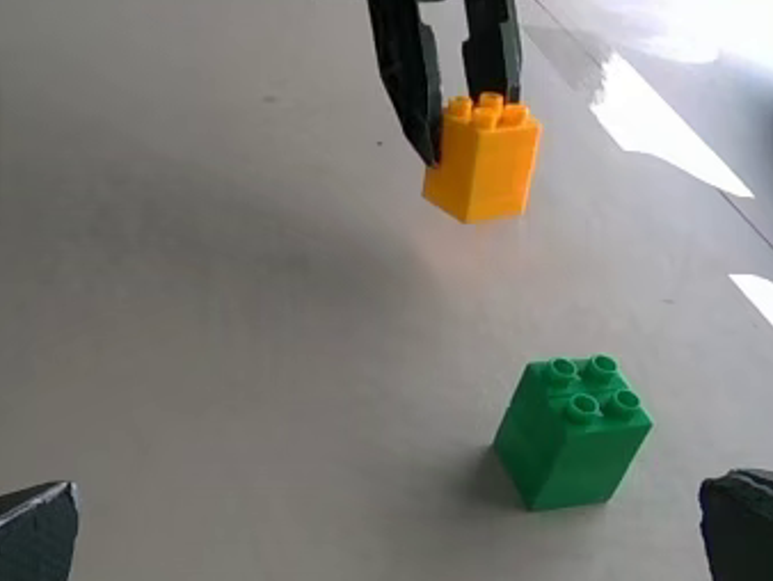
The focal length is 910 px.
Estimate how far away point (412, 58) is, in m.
0.327
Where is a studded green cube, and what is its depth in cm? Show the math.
Location: (575, 424)
Opposite edges: (494, 442), (650, 420)
Size in pixels = sqrt((650 - 494)**2 + (442 - 420)**2) = 158 px
True size ~ 4.9 cm
Depth = focal length * true size / size in pixels = 910 * 4.9 / 158 = 28.2 cm
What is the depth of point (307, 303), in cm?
33.4
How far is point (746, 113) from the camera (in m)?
0.519
